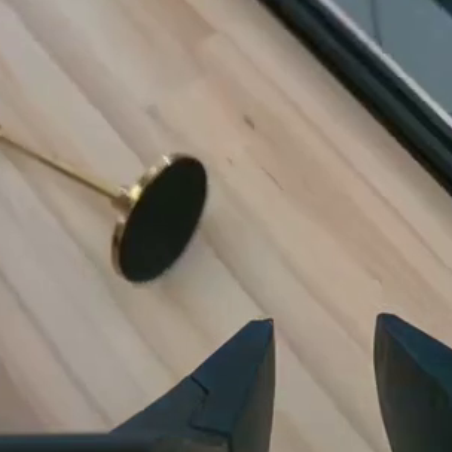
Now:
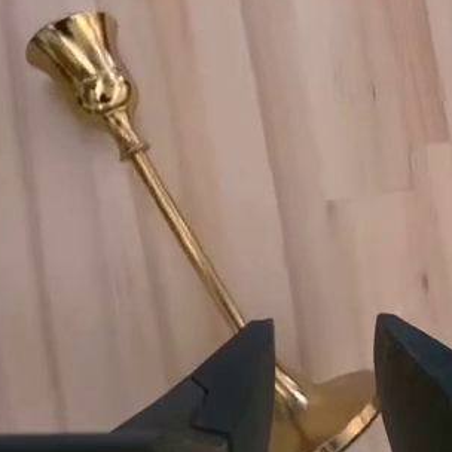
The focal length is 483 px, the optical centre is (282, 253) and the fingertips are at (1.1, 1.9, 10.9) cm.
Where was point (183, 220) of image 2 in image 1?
[46, 155]
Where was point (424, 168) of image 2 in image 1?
[209, 56]
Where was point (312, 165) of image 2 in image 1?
[123, 91]
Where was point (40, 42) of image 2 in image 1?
out of view
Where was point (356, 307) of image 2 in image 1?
[202, 158]
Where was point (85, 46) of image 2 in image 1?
out of view
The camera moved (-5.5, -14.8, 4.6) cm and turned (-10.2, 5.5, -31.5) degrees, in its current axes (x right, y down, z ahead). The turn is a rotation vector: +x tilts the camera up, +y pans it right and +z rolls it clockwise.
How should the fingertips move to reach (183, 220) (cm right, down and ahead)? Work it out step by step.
Same point in image 1: (46, 155)
Lens distortion: small
Corrected for the turn = (46, 155) rotated by (10.2, -5.5, 31.5) degrees = (90, -82)
Shift in y = -82 - 220 = -302 px
Pixels from centre = -82 - 253 = -335 px
Depth = (focal length * move down - pixels from centre * move ahead) / shift = (483 * (-14.8) - (-335) * 4.6) / (-302) = (-7148.4 - (-1541)) / (-302) = -5607.4 / (-302) = 18.6 cm
Right of the camera = (x - centre x) * depth / focal length = (183 - 282) * 18.6 / 483 = -3.8 cm
Down from the camera = (y - centre y) * depth / focal length = (220 - 253) * 18.6 / 483 = -1.3 cm
Offset = (right, down, depth) - fingertips = (-3.8, -1.3, 18.6) - (1.1, 1.9, 10.9) = (-4.9, -3.2, 7.7) cm
Between the fingers? no
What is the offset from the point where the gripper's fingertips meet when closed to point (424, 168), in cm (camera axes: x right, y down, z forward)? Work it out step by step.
Same point in image 1: (209, 56)
Lens distortion: small
Corrected for the turn = (209, 56) rotated by (10.2, -5.5, 31.5) degrees = (305, -75)
Shift in y = -75 - 168 = -243 px
Pixels from centre = -75 - 253 = -328 px
Depth = (focal length * move down - pixels from centre * move ahead) / shift = (483 * (-14.8) - (-328) * 4.6) / (-243) = (-7148.4 - (-1508.8)) / (-243) = -5639.6 / (-243) = 23.2 cm
Right of the camera = (x - centre x) * depth / focal length = (424 - 282) * 23.2 / 483 = 6.8 cm
Down from the camera = (y - centre y) * depth / focal length = (168 - 253) * 23.2 / 483 = -4.1 cm
Offset = (right, down, depth) - fingertips = (6.8, -4.1, 23.2) - (1.1, 1.9, 10.9) = (5.7, -6.0, 12.3) cm
Between the fingers? no
